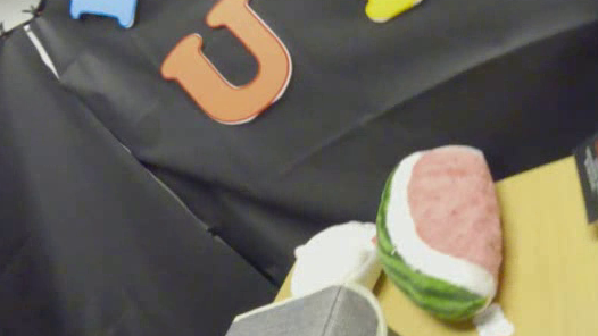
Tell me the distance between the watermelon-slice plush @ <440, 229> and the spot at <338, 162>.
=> 49.1 centimeters
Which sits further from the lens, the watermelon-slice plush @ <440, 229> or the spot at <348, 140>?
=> the spot at <348, 140>
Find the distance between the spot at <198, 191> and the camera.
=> 110.9 centimeters
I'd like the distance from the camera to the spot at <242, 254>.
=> 115.7 centimeters
